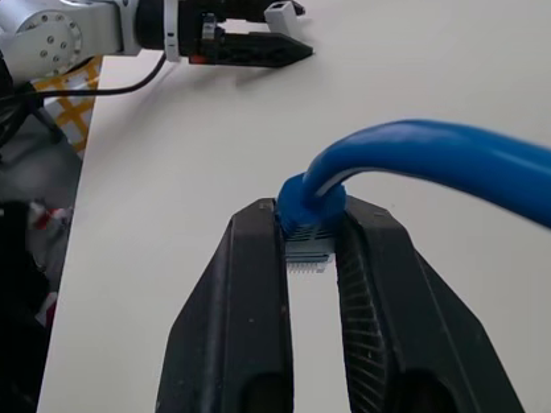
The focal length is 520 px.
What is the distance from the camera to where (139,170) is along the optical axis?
14.17 inches

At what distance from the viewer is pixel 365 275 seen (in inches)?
2.86

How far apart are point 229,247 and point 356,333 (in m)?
0.021

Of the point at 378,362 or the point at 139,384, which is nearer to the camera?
the point at 378,362

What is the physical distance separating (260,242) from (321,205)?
0.012 metres

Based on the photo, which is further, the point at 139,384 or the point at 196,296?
the point at 139,384

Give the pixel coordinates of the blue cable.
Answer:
[494, 172]

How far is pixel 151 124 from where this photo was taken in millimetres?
407

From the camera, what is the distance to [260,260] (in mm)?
73

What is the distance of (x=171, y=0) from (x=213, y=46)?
1.91 inches

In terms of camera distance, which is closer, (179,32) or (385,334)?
(385,334)

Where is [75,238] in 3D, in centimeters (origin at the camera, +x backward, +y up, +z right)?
(-32.7, -2.0, -12.7)

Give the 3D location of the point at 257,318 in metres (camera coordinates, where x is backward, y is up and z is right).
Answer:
(-0.065, -0.014, -0.002)

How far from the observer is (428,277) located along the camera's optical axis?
2.85 inches

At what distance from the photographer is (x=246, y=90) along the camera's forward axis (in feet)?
1.298

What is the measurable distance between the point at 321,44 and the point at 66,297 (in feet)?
0.879

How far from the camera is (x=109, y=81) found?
503 mm

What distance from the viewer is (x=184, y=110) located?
0.406 meters
